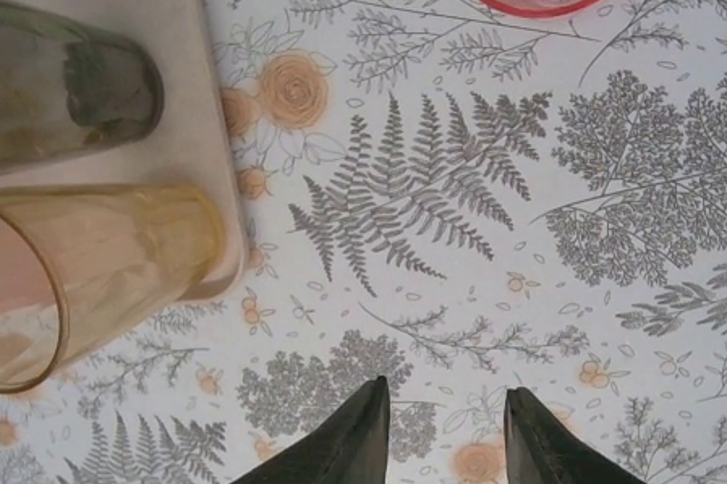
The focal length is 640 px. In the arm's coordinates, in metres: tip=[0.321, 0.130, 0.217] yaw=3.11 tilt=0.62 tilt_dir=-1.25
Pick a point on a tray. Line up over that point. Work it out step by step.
Tray: pixel (146, 2)
Where the gripper would land: (542, 246)
Gap right in the picture ≈ -0.216 m
Gap up in the picture ≈ 0.125 m
Picture right, in the arm's axes = (cos(yaw), sin(yaw)) = (cos(3.11), sin(3.11)) = (-1.000, 0.032)
Picture up, in the arm's axes = (-sin(yaw), cos(yaw)) = (-0.032, -1.000)
Move = gap right · picture right + gap up · picture up = -0.216 · (-1.000, 0.032) + 0.125 · (-0.032, -1.000) = (0.212, -0.132) m
Target = tip + move = (0.321, 0.130) + (0.212, -0.132) = (0.533, -0.002) m
Distance to move = √(0.212² + (-0.132)²) = 0.250 m
Lined up already (within 0.02 m)? 0.250 ≥ 0.02, so no
